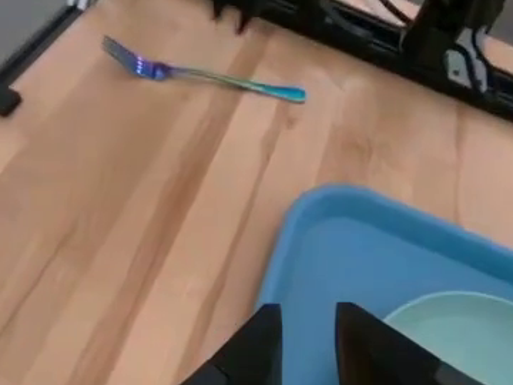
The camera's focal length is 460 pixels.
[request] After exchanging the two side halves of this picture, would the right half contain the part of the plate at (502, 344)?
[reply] no
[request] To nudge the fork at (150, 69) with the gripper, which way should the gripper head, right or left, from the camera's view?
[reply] left
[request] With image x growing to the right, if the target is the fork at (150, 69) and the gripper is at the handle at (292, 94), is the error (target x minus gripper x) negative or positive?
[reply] negative
